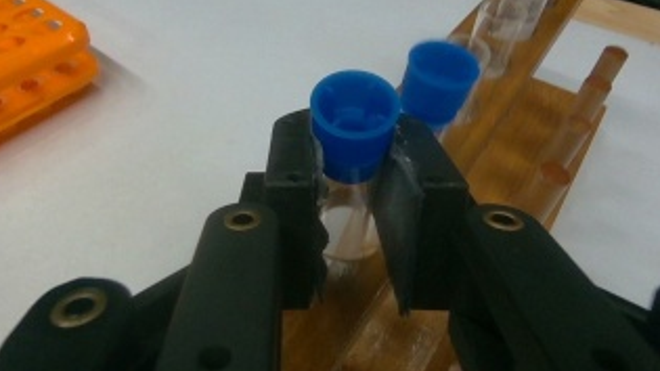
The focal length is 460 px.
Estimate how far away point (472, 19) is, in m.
0.19
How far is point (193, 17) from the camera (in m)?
0.36
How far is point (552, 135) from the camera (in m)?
0.24
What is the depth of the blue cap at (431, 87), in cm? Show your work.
Real span ≈ 1.6 cm
Endpoints: (417, 116), (453, 45)
Span in pixels = √((453 − 417)² + (116 − 45)²) = 80 px
Depth = focal length × real span ÷ span in pixels = 460 × 1.6 ÷ 80 = 9.2 cm
